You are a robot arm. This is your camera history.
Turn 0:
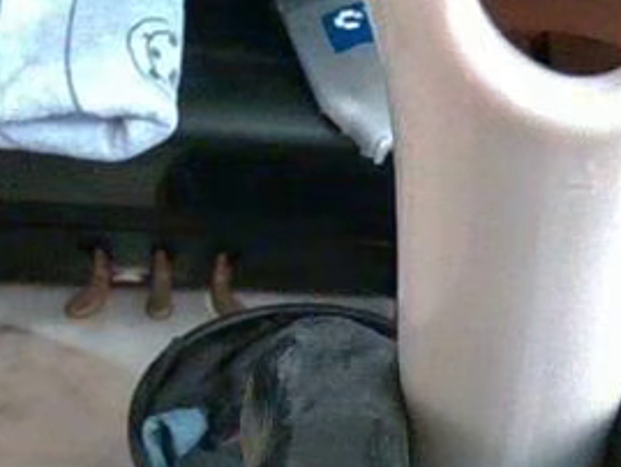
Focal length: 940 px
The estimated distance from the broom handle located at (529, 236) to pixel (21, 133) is sixty-two centimetres.
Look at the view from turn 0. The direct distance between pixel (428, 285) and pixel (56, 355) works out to one hundred nine centimetres.
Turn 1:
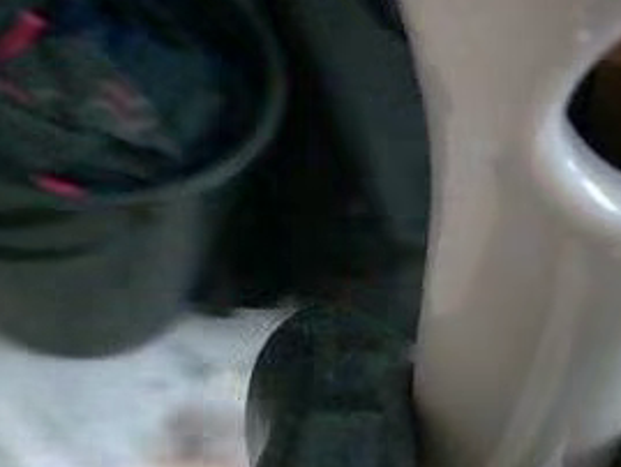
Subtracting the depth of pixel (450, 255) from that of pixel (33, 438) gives seventy-five centimetres.
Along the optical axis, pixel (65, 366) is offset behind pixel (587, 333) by eighty centimetres.
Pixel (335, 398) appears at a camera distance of eight centimetres.
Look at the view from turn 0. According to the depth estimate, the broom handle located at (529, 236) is six centimetres from the camera.
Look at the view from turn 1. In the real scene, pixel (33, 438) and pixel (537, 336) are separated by eighty-one centimetres, point to point.
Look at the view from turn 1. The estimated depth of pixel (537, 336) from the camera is seven centimetres.
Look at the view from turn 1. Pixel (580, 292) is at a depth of six centimetres.
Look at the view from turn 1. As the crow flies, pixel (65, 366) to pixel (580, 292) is eighty-five centimetres.
